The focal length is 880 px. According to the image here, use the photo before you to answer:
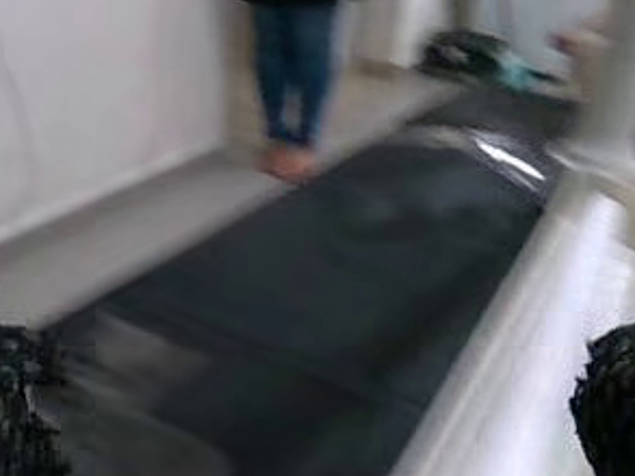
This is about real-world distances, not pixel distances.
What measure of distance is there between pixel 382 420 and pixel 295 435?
0.117 ft

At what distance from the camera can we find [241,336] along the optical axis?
0.368 metres

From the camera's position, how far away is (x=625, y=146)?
1.691 feet

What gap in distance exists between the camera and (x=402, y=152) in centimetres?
61.3

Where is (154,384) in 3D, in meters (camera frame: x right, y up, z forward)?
(-0.062, -0.056, 0.326)

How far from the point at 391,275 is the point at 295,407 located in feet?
0.417

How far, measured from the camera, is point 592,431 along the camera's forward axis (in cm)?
9.9

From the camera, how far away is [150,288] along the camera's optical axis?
395 mm

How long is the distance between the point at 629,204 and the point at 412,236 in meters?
0.112

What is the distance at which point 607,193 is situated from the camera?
0.480m

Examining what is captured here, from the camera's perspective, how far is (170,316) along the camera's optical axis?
0.375 meters

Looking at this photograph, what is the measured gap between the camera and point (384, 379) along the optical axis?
0.351 m

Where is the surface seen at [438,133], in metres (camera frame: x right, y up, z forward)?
(0.088, 0.077, 0.665)

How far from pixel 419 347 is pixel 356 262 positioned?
0.082 metres

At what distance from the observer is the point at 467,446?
244 millimetres

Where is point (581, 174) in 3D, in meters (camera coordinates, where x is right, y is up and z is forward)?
(0.143, 0.034, 0.492)

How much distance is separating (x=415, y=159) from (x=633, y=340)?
0.509m
